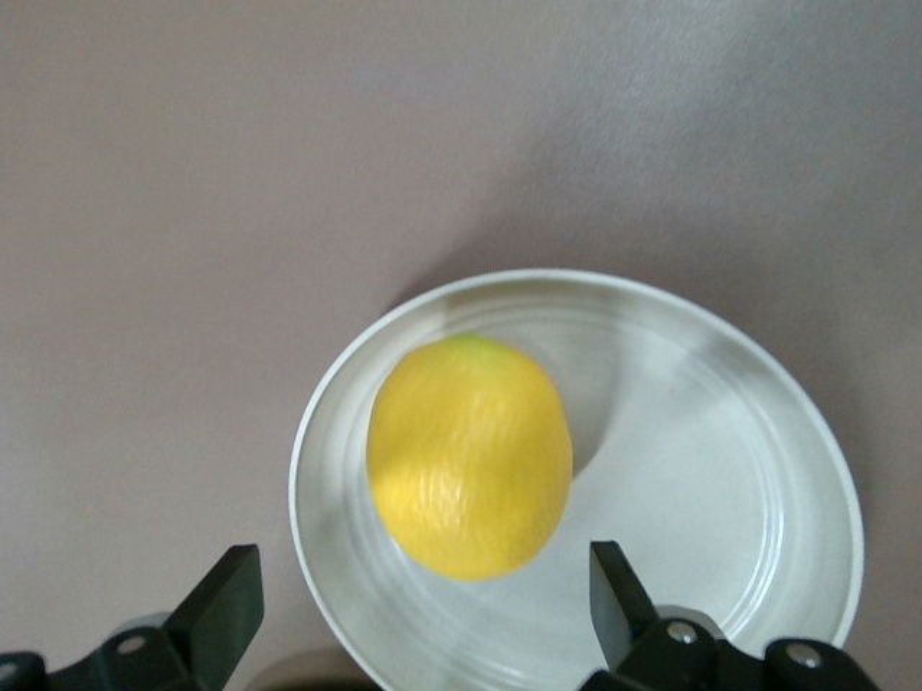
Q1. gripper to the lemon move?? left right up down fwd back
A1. 1.2 cm right, 2.7 cm up and 0.6 cm forward

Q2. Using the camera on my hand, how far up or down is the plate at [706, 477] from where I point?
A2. 1.1 cm up

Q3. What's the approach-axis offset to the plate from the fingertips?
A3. 2.9 cm

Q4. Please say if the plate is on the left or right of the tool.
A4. Right

